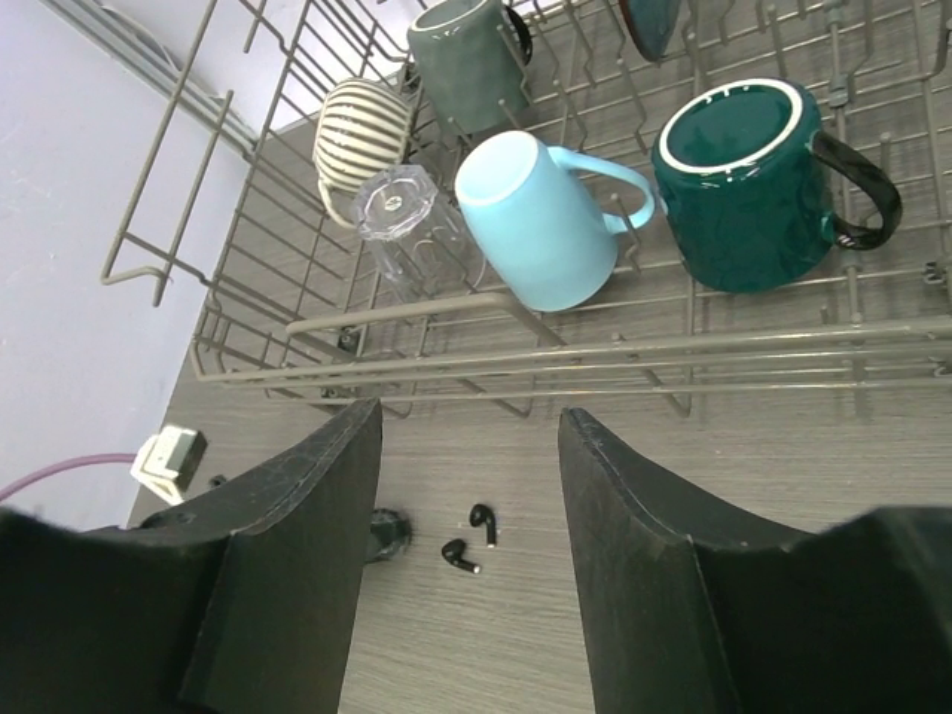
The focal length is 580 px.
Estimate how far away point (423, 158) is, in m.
0.548
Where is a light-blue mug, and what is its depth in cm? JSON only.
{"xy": [537, 223], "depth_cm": 34.6}
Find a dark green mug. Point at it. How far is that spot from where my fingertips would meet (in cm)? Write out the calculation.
Where the fingertips would meet: pixel (467, 426), depth ≈ 14.9 cm
Dark green mug: pixel (741, 159), depth ≈ 27.8 cm
Ahead = object depth - fingertip depth = 27.8 - 14.9 = 12.9 cm
Right of the fingertips ≈ 12.9 cm
Down from the fingertips ≈ -11.2 cm
Distance = √(ahead² + right² + down²) = √(12.9² + 12.9² + (-11.2)²) = 21.4 cm
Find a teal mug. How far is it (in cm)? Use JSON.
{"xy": [464, 40], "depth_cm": 45.0}
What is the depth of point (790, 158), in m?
0.271
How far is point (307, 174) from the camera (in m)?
0.750
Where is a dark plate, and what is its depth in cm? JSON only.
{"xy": [649, 29], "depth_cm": 38.5}
